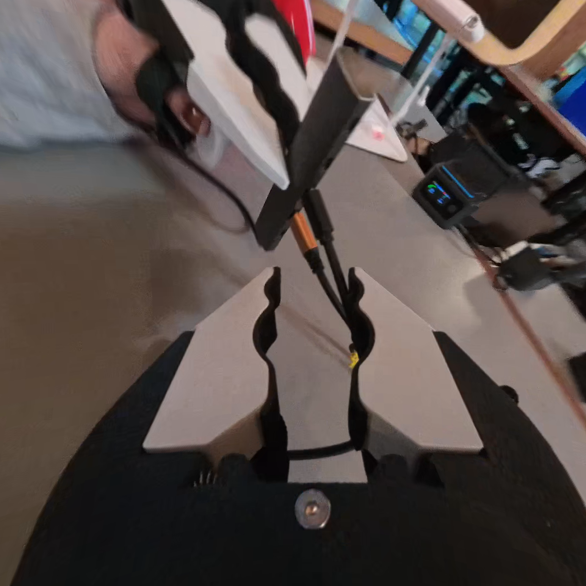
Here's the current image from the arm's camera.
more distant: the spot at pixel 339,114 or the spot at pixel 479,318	spot at pixel 479,318
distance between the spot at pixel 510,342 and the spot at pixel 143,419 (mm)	385
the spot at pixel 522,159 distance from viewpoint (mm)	1972
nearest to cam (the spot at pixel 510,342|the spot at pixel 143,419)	spot at pixel 143,419
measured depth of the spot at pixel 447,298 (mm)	327
